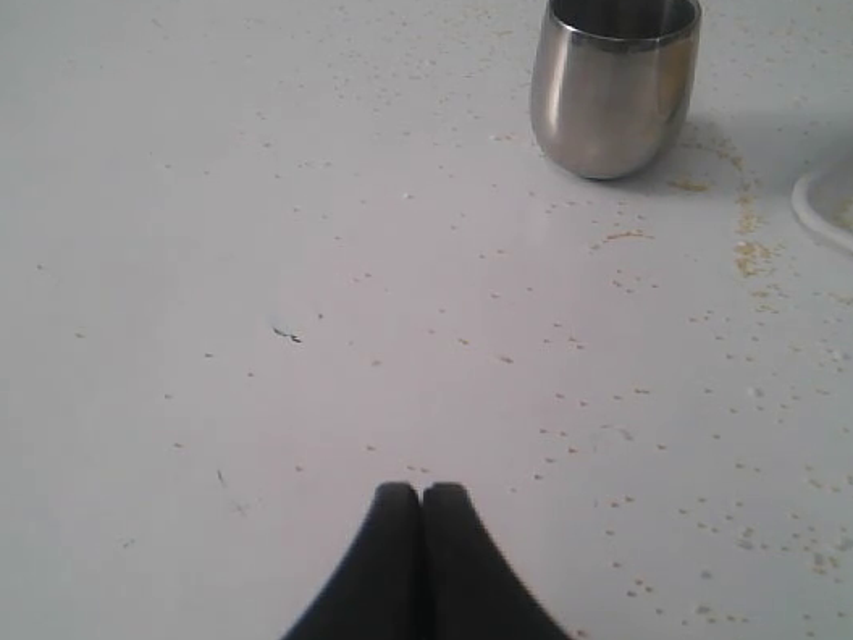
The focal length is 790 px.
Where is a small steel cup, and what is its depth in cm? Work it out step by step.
Position in the image: (613, 73)
Opposite edges: (535, 65), (691, 88)
Span in pixels = √((691 − 535)² + (88 − 65)²) = 158 px
Real span ≈ 7.0 cm
Depth = focal length × real span / span in pixels = 790 × 7.0 / 158 = 35.0 cm
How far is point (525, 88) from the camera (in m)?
0.462
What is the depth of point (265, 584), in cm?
24.9
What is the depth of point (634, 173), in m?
0.397
